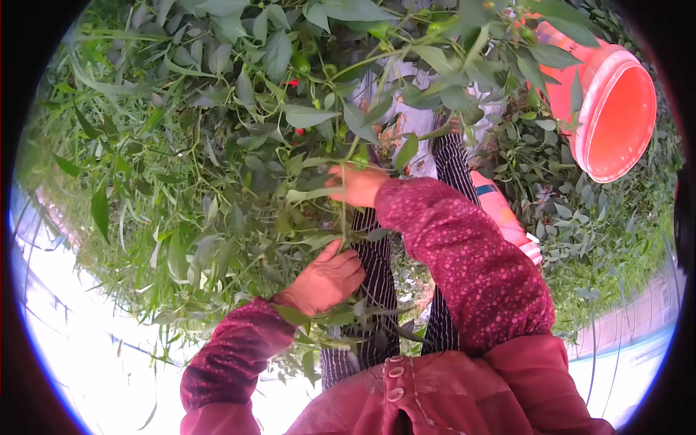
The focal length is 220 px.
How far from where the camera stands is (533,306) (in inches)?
5.44

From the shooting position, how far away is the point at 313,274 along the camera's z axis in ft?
1.05

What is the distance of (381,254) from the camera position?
0.50 meters

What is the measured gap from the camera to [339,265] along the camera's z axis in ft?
1.08

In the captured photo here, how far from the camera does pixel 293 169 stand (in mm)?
365

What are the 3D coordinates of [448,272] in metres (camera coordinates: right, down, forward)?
(0.106, 0.058, 0.224)

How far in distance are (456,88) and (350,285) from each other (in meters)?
0.28

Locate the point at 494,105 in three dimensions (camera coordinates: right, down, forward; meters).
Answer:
(0.420, -0.334, 0.492)

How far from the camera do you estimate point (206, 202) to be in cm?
32.0

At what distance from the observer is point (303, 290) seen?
12.62 inches

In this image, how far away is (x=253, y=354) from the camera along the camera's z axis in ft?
0.81

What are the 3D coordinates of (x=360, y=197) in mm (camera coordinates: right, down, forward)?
(13, -32, 320)

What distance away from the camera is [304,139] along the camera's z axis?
399 millimetres
